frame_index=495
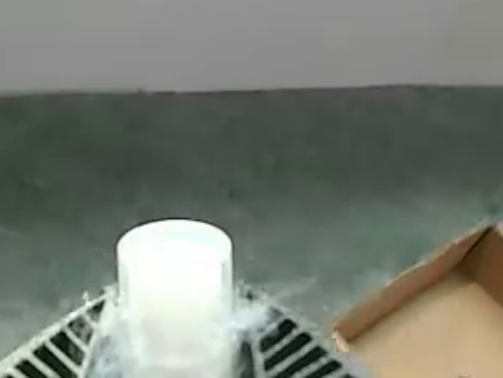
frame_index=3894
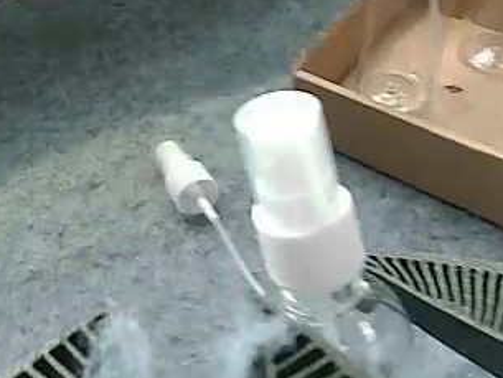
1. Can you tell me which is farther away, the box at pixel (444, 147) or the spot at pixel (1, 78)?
the spot at pixel (1, 78)
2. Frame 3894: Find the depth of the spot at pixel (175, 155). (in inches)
approximately 14.8 inches
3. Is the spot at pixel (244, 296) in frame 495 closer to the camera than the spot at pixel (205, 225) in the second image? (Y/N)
Y
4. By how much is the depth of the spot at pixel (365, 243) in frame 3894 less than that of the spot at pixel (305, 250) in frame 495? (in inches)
4.2 inches
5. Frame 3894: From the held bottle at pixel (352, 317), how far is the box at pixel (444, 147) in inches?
approximately 7.8 inches
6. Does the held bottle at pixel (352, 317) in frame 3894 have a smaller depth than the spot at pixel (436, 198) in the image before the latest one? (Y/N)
Y
